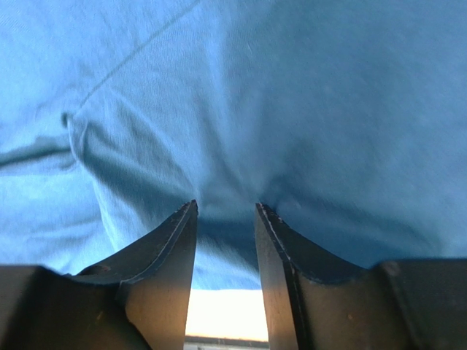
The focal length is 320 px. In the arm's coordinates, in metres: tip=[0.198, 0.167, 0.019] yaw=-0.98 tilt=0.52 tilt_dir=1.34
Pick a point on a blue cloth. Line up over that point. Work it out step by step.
Blue cloth: at (345, 111)
Going straight down, the gripper lands at: (229, 206)
Gap right in the image ≈ 0.045 m
Gap up in the image ≈ 0.052 m
Image right, in the arm's axes = (cos(yaw), sin(yaw)) = (cos(-0.98), sin(-0.98)) = (0.557, -0.830)
Image up, in the arm's axes = (-sin(yaw), cos(yaw)) = (0.830, 0.557)
Move = gap right · image right + gap up · image up = 0.045 · (0.557, -0.830) + 0.052 · (0.830, 0.557) = (0.068, -0.008) m
Goal = tip + move = (0.198, 0.167) + (0.068, -0.008) = (0.266, 0.159) m
Distance to move = √(0.068² + (-0.008)²) = 0.068 m
Lined up to begin with (within 0.02 m)? 0.068 ≥ 0.02, so no
